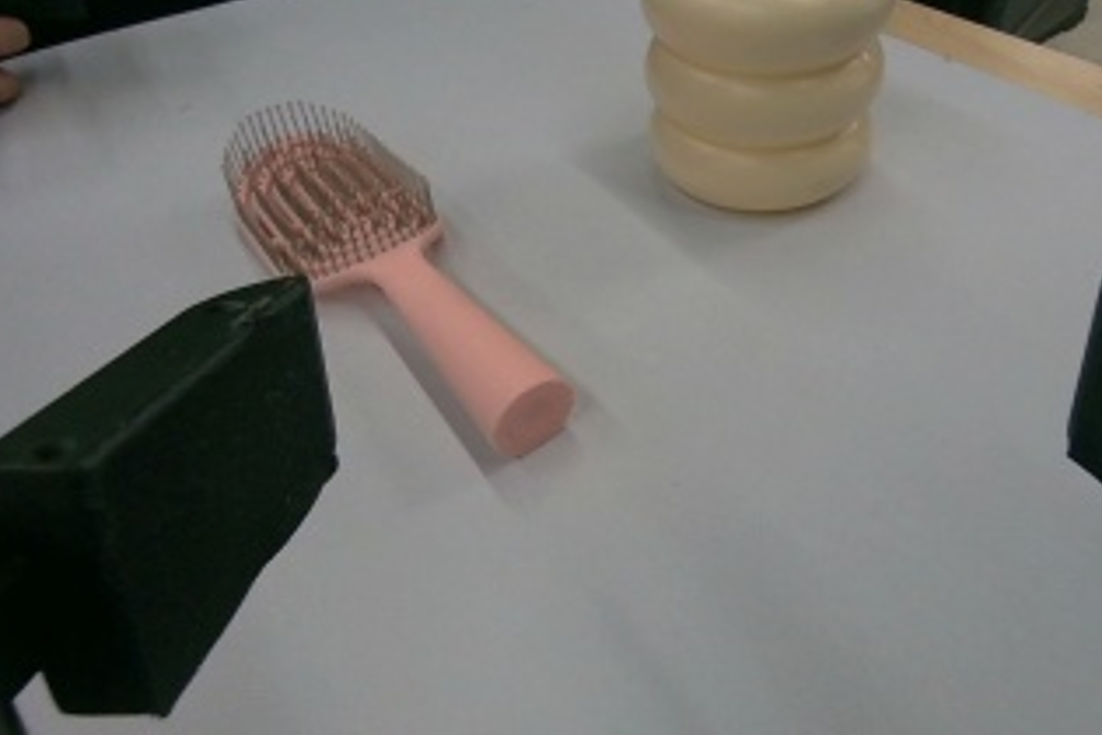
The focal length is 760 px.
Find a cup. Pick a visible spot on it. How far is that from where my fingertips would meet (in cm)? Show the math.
Where the fingertips would meet: pixel (706, 359), depth ≈ 11.2 cm
Cup: pixel (764, 61), depth ≈ 28.7 cm
Ahead = object depth - fingertip depth = 28.7 - 11.2 = 17.5 cm
Right of the fingertips ≈ 3.6 cm
Down from the fingertips ≈ -10.2 cm
Straight-line distance = √(ahead² + right² + down²) = √(17.5² + 3.6² + (-10.2)²) = 20.6 cm
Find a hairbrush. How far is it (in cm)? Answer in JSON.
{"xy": [386, 271], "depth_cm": 28.9}
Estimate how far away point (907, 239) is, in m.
0.324
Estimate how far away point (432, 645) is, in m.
0.204
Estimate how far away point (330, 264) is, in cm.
29.8
